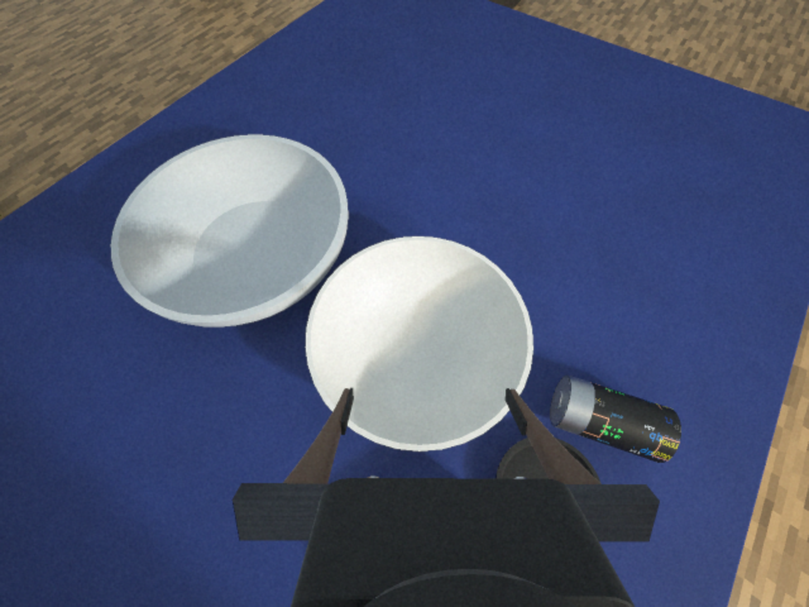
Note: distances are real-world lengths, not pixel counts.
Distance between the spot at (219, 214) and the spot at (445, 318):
211 mm
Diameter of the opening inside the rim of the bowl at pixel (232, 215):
154 mm
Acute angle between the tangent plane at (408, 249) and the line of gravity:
19°
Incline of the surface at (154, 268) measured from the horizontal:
50°
